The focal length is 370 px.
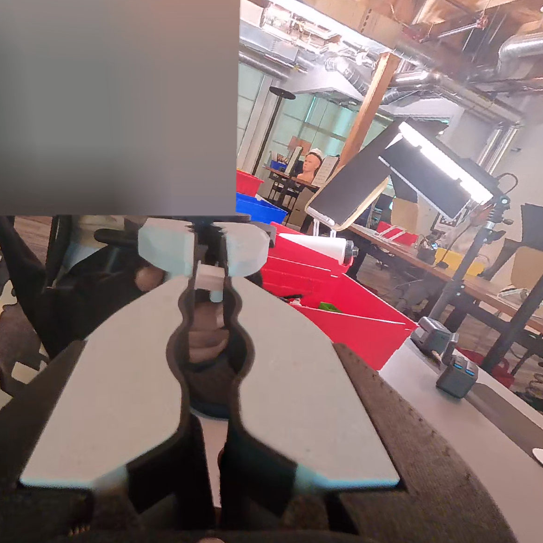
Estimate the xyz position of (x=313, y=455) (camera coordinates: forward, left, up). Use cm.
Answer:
(6.7, -0.7, -3.4)

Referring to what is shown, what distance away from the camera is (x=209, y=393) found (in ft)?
1.30

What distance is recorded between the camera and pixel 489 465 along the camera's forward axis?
53.7 centimetres

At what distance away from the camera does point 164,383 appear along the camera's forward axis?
78 mm

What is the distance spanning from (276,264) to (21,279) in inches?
18.27

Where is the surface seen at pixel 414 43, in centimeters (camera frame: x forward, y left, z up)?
(507.8, -158.6, 263.6)

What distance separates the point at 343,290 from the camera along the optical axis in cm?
79.7

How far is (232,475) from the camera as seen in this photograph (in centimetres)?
31.7

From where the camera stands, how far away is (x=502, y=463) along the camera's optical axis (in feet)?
1.83

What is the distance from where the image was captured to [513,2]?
15.199ft

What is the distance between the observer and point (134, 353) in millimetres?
85

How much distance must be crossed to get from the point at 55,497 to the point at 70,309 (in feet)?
0.97

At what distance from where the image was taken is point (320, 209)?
4.899 feet

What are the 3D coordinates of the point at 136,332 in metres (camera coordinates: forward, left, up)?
(0.092, 0.036, -0.017)

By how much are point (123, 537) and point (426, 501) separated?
48 millimetres
